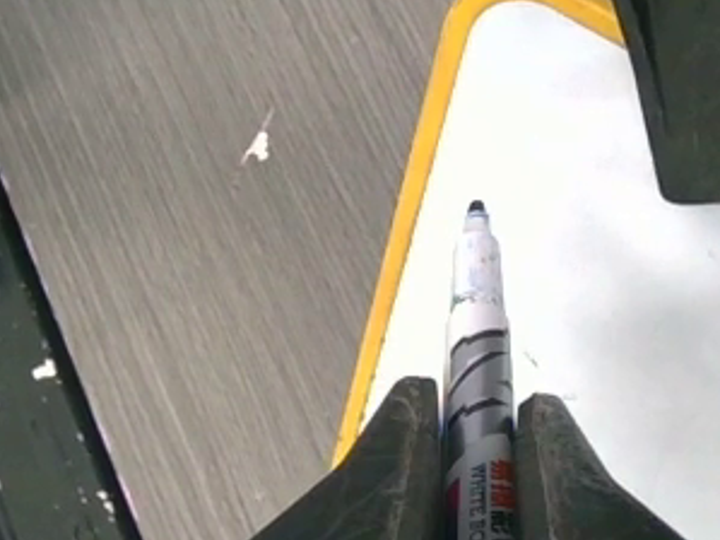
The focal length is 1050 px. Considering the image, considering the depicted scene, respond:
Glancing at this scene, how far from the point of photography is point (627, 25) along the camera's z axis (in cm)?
17.0

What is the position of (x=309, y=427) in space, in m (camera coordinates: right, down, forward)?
(-0.017, 0.058, 0.384)

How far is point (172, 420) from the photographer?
1.309 ft

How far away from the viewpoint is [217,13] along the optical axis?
1.358 ft

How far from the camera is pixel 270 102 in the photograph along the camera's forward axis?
40.4cm

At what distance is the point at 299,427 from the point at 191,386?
0.147 ft

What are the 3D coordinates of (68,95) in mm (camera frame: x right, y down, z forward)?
(-112, -68, 427)

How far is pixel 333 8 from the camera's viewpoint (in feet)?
1.317

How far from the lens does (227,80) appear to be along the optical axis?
1.344 ft

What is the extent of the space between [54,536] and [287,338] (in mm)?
115

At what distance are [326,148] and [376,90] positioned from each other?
0.094 feet

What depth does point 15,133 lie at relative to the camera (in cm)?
43.1

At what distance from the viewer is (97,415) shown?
407mm

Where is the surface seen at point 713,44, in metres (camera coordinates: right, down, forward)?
(0.059, -0.038, 0.168)

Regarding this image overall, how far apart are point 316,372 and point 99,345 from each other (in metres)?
0.086

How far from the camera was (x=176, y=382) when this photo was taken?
1.314ft

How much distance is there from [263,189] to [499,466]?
11.25 inches

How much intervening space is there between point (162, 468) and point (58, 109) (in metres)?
0.146
